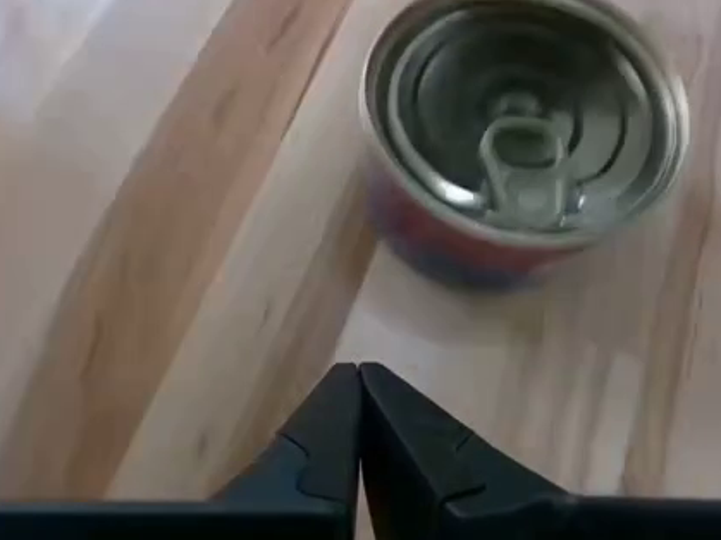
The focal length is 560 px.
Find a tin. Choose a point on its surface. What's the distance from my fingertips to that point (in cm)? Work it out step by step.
Where the fingertips would meet: at (363, 390), depth ≈ 11.0 cm
Tin: at (523, 97), depth ≈ 15.6 cm
Ahead = object depth - fingertip depth = 15.6 - 11.0 = 4.6 cm
Right of the fingertips ≈ 5.0 cm
Down from the fingertips ≈ -7.4 cm
Total distance = √(ahead² + right² + down²) = √(4.6² + 5.0² + (-7.4)²) = 10.0 cm
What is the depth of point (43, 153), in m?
0.19
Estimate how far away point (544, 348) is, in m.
0.17
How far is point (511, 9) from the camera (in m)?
0.15
